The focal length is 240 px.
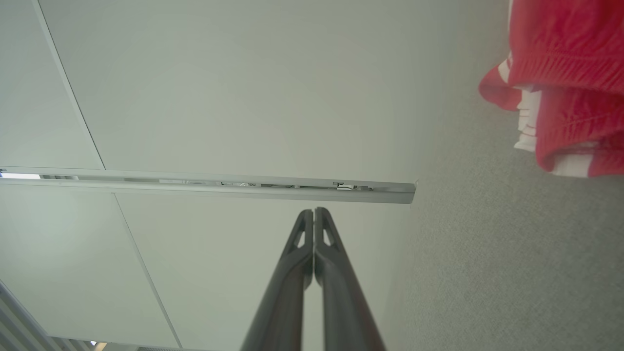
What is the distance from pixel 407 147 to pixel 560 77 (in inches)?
21.63

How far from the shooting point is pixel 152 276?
0.83 m

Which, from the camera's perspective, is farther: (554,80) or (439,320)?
(439,320)

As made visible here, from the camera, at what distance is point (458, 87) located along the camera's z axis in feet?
1.08

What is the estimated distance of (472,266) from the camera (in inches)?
10.23

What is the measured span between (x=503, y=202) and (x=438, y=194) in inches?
5.72

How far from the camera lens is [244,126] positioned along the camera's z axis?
61.1cm

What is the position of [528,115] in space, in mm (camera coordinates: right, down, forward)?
(164, -45, 171)

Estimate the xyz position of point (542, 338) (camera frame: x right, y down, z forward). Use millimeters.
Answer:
(177, 123, 168)

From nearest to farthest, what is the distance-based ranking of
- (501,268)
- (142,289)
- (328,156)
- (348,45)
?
(501,268) < (348,45) < (328,156) < (142,289)

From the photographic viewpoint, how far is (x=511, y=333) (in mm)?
196

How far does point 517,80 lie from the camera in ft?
0.45

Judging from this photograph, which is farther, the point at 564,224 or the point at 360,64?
the point at 360,64

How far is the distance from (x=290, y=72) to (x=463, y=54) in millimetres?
352

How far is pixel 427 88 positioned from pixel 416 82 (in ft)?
0.11

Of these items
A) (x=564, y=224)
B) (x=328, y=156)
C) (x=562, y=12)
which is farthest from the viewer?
(x=328, y=156)

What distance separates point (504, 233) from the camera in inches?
8.45

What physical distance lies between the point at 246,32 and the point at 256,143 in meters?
0.26

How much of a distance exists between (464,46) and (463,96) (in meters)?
0.08

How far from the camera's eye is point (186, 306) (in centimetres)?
90.8

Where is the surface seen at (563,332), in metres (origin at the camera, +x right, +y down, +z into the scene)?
(0.177, 0.110, 0.152)

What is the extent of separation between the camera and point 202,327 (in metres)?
0.97

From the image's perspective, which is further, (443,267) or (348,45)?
(348,45)
